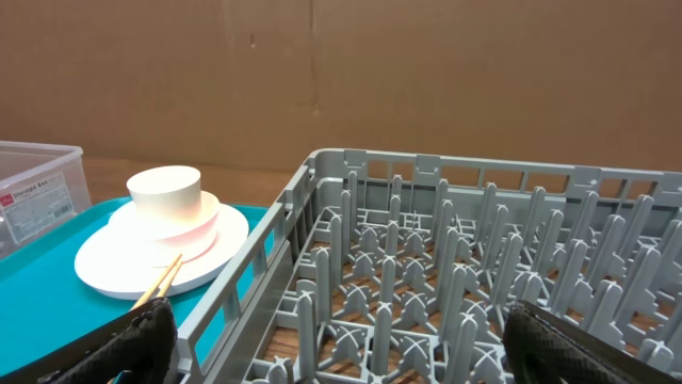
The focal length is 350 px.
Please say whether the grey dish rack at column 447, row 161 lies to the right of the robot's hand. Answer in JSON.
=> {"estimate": true}
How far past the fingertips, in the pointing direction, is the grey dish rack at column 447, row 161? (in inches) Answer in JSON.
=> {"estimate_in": 12.7}
